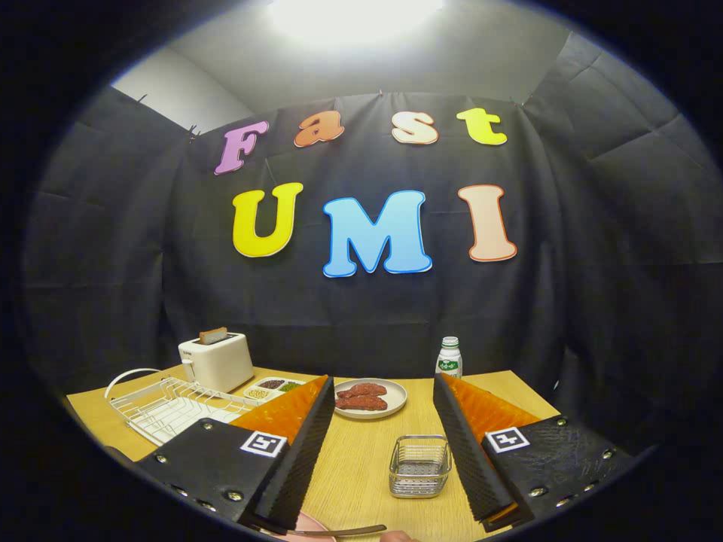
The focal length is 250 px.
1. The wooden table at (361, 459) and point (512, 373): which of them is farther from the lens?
Point (512, 373).
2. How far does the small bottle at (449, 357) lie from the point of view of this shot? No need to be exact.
~451 mm.
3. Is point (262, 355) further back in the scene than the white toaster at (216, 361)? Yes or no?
Yes.
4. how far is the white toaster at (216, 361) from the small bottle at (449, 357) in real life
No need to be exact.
~552 mm.
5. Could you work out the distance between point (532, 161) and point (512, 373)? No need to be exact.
~843 mm.
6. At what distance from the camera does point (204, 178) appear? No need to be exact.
~878 mm.
